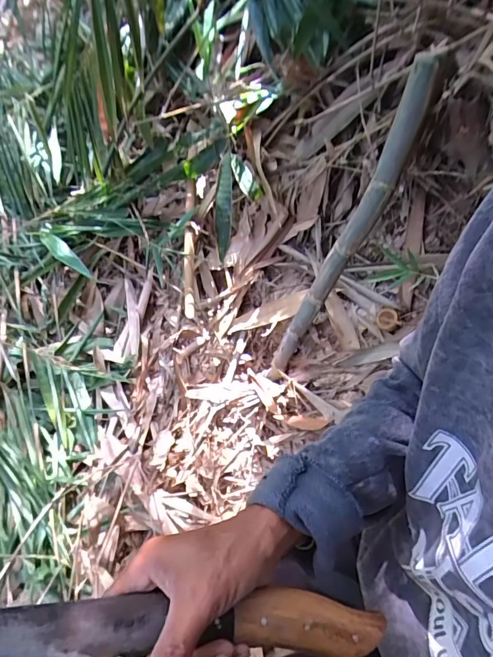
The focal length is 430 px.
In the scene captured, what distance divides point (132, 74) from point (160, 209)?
1.136ft

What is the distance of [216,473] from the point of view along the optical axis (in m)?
1.075

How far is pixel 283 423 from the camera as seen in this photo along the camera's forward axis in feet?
3.373

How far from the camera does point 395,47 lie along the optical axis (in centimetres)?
95.3

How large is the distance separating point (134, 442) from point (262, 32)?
1.130 m

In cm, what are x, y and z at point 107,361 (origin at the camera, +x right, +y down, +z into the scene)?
(-42.4, 9.9, 129.8)

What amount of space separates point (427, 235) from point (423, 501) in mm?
796

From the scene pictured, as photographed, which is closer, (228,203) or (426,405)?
(426,405)

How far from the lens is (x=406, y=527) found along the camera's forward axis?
386 millimetres

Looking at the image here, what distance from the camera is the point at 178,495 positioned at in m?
1.078

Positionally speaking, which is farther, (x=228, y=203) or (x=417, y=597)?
(x=228, y=203)

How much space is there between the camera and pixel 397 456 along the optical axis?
34.7 centimetres

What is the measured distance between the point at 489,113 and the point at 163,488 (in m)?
1.077

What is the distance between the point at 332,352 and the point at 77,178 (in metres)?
1.032

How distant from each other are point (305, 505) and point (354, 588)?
194 mm

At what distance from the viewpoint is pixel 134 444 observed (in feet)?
3.713

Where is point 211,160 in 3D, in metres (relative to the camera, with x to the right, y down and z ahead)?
(-0.094, -0.452, 1.146)

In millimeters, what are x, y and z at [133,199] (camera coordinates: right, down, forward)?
(-341, -389, 1291)

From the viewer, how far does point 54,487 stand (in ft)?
3.871

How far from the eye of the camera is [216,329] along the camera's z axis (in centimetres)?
119.7

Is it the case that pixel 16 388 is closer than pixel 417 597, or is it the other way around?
pixel 417 597

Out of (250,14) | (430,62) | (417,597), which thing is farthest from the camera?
(250,14)

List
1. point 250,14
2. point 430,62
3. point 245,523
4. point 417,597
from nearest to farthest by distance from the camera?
point 245,523 → point 417,597 → point 430,62 → point 250,14
